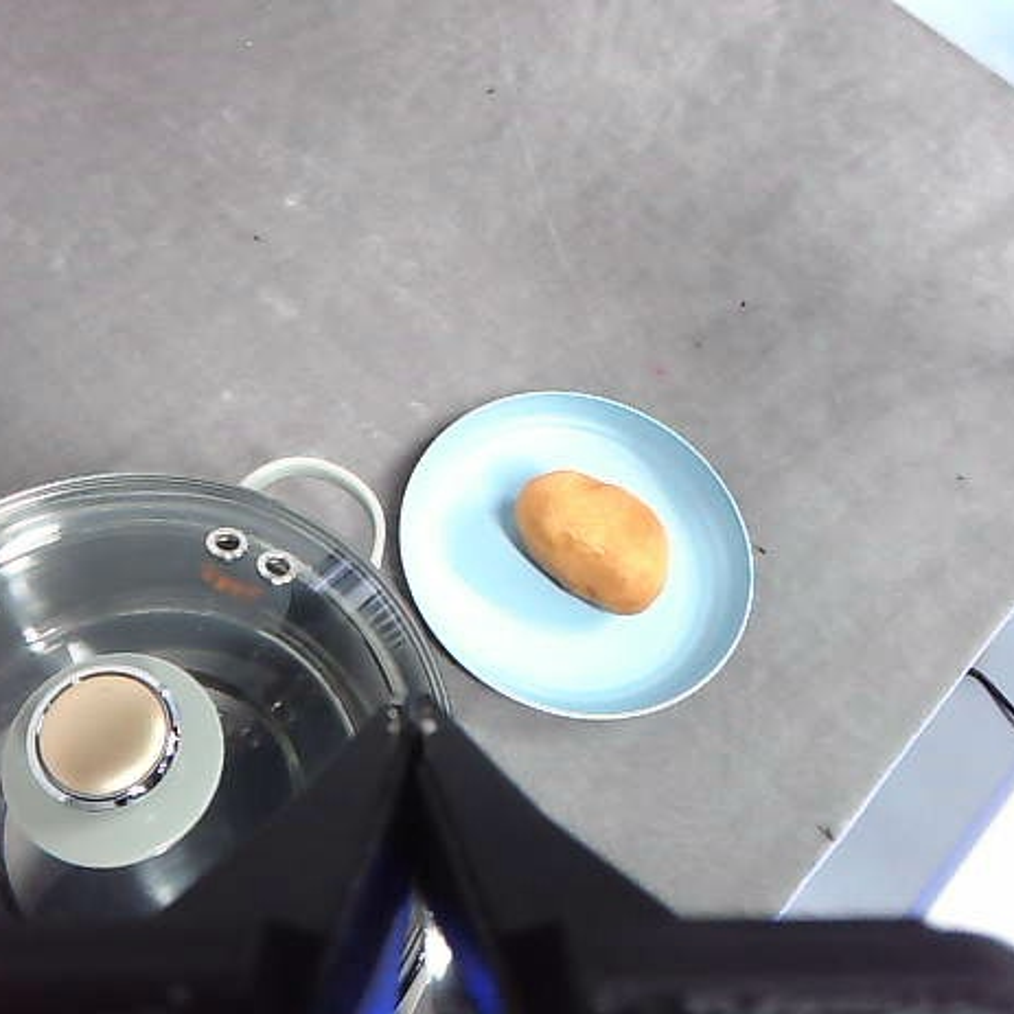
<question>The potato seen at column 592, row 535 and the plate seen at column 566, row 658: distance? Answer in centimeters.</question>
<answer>7.1</answer>
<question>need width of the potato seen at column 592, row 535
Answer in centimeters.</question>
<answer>6.0</answer>
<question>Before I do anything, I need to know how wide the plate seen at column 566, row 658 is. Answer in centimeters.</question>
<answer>19.7</answer>
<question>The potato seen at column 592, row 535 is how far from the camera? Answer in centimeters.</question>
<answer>51.8</answer>
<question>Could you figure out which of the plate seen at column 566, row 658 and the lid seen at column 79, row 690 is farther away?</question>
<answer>plate</answer>
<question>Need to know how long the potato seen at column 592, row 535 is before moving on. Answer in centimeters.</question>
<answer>8.6</answer>
